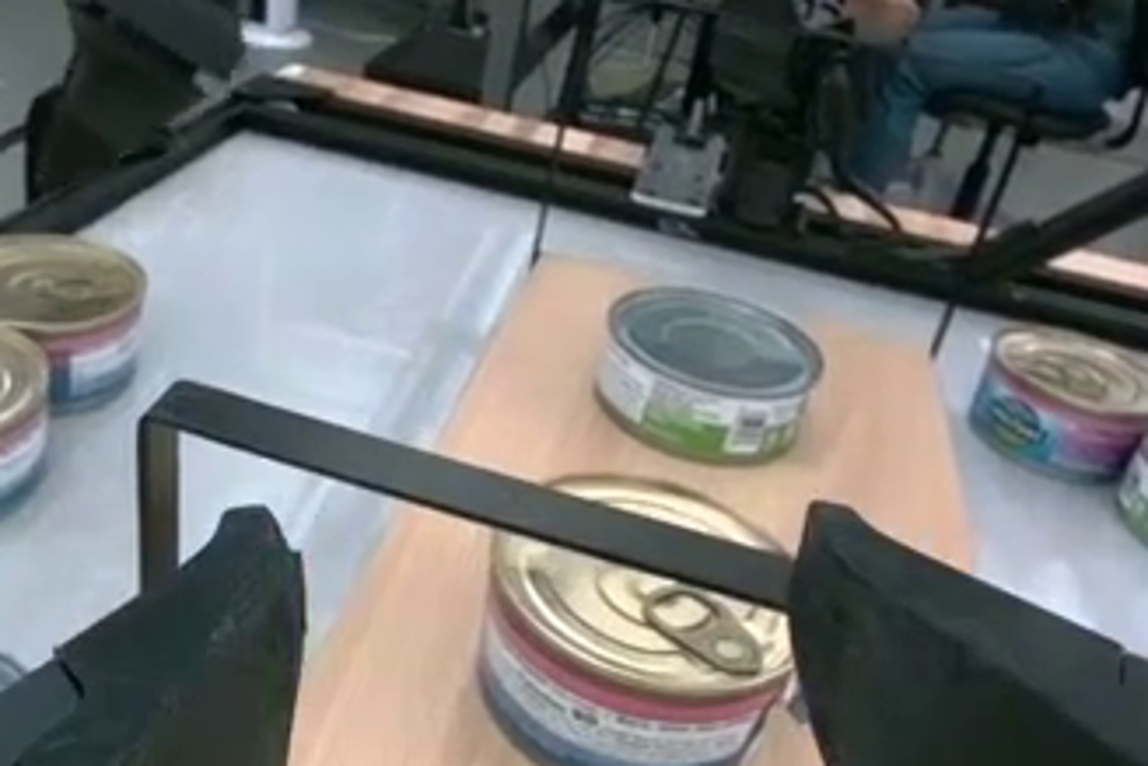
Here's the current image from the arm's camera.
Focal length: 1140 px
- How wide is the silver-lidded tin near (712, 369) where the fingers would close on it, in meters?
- Approximately 0.078 m.
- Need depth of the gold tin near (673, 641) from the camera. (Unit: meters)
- I'd say 0.286 m.
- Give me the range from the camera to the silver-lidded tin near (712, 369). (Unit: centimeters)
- Close to 44.1 cm.
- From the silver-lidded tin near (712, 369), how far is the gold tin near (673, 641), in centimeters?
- roughly 17.6 cm
